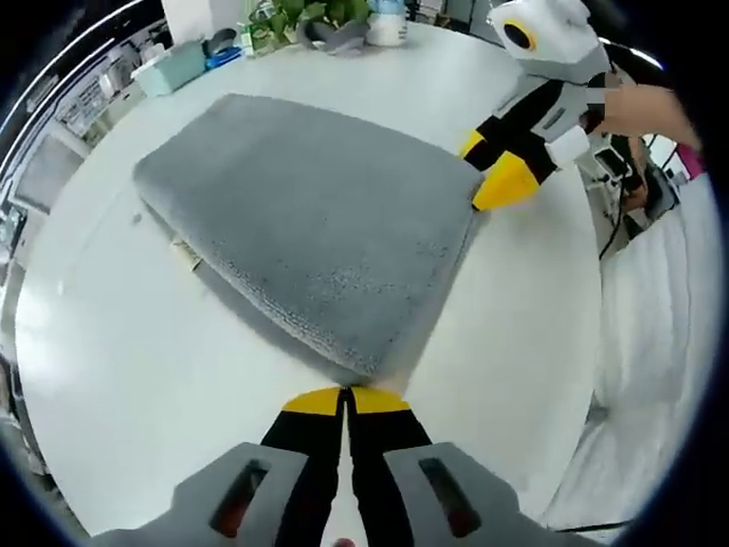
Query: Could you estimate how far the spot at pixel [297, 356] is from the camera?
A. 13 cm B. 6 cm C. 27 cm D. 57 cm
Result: A. 13 cm
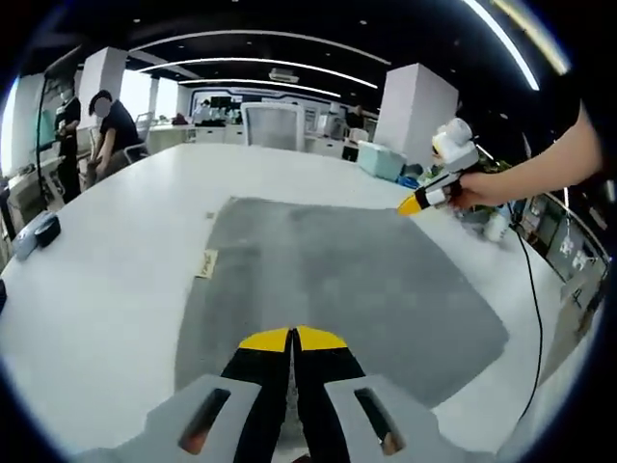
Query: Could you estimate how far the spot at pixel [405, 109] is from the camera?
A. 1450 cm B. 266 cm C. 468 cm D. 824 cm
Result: B. 266 cm
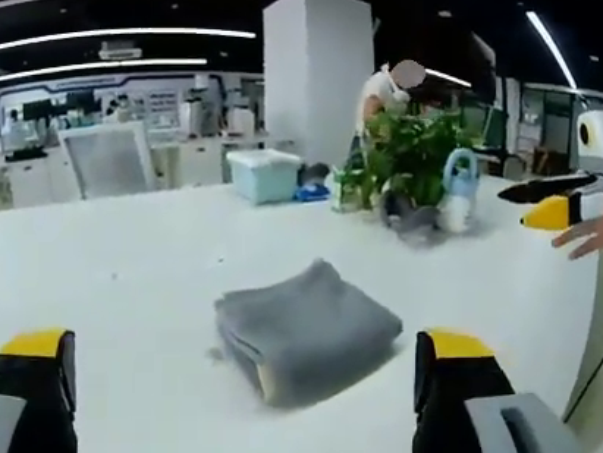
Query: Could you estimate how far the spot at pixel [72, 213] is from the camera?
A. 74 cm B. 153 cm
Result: A. 74 cm
